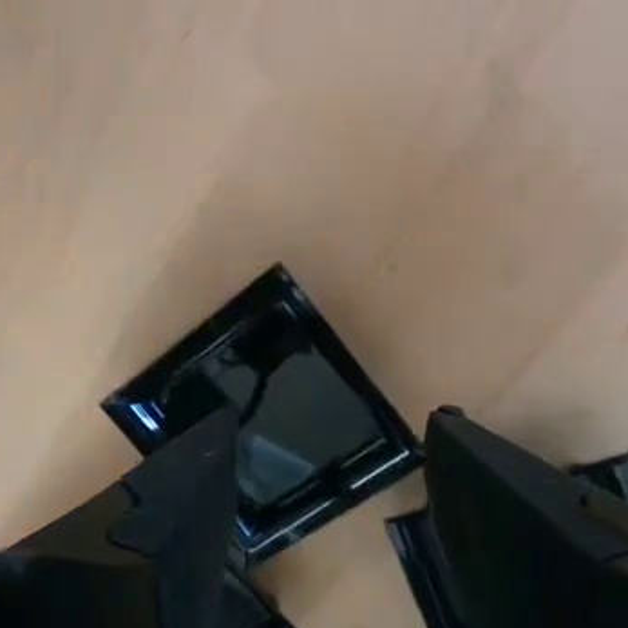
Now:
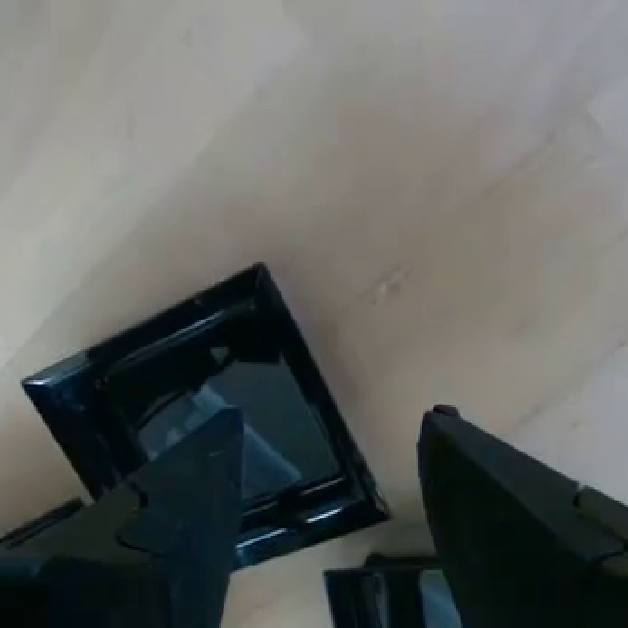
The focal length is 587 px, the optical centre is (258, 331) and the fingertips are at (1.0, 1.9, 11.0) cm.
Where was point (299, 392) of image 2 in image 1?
[335, 374]
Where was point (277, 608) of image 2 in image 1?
[355, 563]
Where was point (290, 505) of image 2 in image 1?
[334, 479]
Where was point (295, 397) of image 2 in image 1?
[333, 378]
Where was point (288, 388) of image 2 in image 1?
[325, 373]
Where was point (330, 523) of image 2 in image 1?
[376, 481]
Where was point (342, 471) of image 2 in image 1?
[382, 432]
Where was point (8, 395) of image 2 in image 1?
[91, 416]
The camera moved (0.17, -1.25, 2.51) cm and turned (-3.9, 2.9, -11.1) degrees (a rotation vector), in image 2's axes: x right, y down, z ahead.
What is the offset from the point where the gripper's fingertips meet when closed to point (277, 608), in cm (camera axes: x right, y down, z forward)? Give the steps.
Same point in image 1: (355, 563)
Lens distortion: small
Without the rotation = (355, 563) rotated by (3.9, -2.9, 11.1) degrees = (282, 528)
Shift in y = 528 - 608 = -80 px
Pixels from centre = 528 - 331 = 197 px
Depth = (focal length * move down - pixels from centre * move ahead) / shift = (587 * (-1.25) - 197 * 2.51) / (-80) = (-733.75 - 494.47) / (-80) = -1228.22 / (-80) = 15.4 cm
Right of the camera = (x - centre x) * depth / focal length = (277 - 258) * 15.4 / 587 = 0.5 cm
Down from the camera = (y - centre y) * depth / focal length = (608 - 331) * 15.4 / 587 = 7.3 cm
From the fingertips = (right, down, depth) - fingertips = (0.5, 7.3, 15.4) - (1.0, 1.9, 11.0) = (-0.5, 5.4, 4.4) cm
Between the fingers? no
